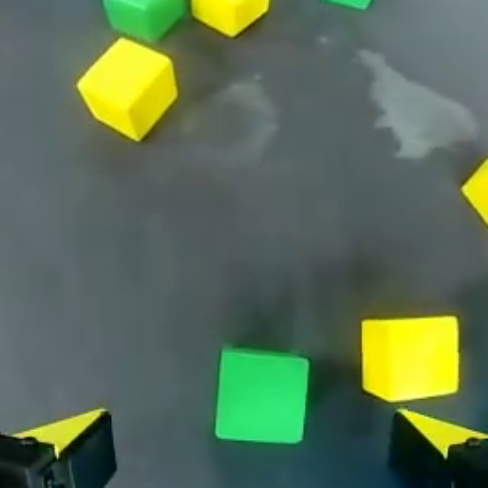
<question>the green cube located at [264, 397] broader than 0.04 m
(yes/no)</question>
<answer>No</answer>
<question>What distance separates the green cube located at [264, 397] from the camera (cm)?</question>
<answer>About 12.1 cm</answer>
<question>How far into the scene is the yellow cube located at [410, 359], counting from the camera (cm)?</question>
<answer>About 12.8 cm</answer>
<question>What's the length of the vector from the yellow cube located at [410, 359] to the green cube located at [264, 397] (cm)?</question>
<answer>About 5.3 cm</answer>
